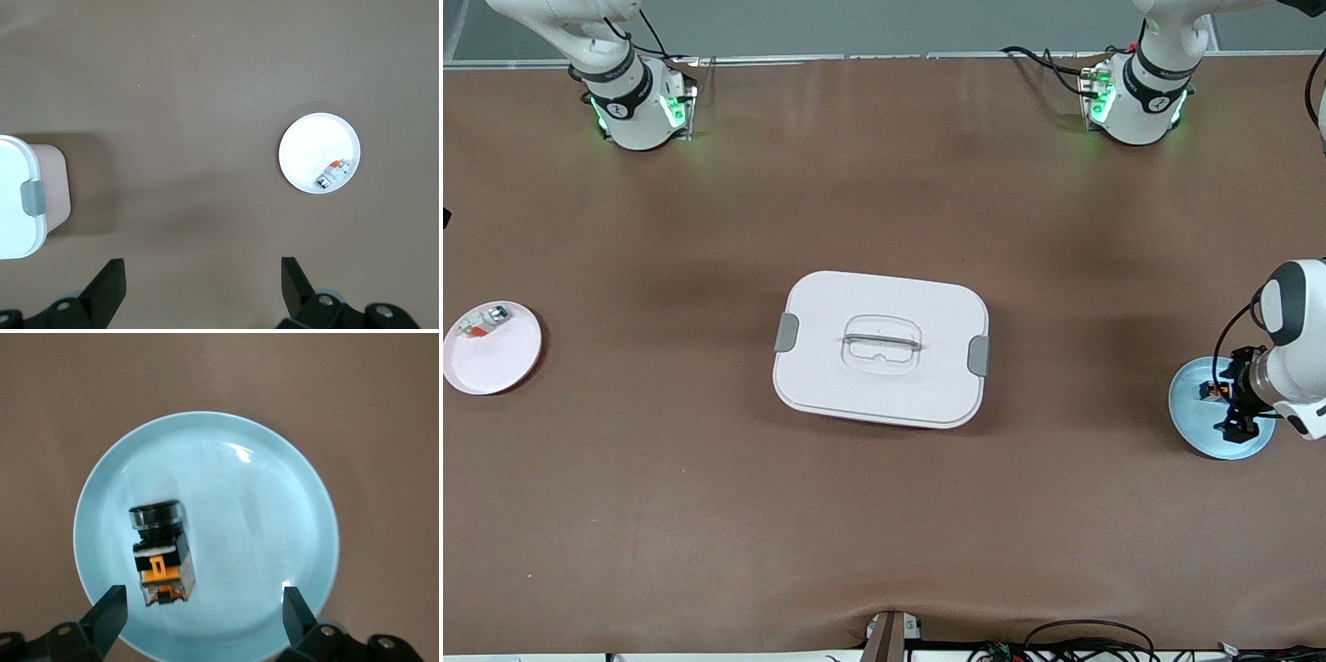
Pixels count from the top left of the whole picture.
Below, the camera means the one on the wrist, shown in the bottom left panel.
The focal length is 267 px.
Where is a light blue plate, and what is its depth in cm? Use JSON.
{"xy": [274, 504], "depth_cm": 19.5}
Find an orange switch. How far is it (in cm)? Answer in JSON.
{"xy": [160, 551], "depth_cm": 17.0}
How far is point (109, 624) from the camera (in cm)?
12.8
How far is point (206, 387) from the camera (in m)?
0.192
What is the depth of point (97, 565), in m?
0.202
